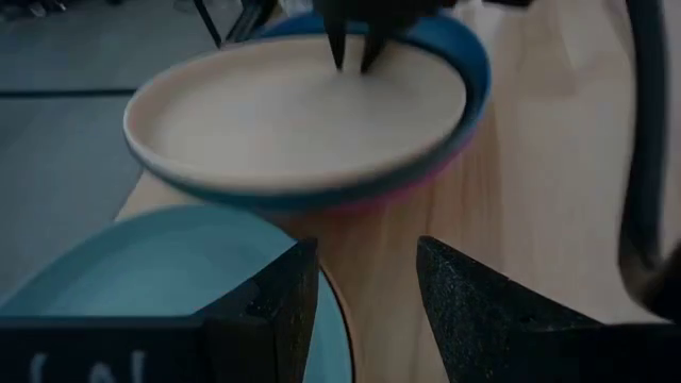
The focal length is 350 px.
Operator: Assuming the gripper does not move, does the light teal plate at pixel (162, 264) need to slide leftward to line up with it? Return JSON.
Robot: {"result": false}
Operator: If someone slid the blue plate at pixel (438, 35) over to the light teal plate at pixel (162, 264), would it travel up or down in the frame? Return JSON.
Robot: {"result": "down"}
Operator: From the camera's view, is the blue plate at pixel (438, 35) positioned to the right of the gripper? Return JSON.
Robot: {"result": true}
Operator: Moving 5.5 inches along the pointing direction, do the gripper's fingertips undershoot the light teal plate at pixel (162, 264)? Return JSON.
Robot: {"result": false}
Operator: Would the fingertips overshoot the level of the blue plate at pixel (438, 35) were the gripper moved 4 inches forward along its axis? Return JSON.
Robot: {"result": false}
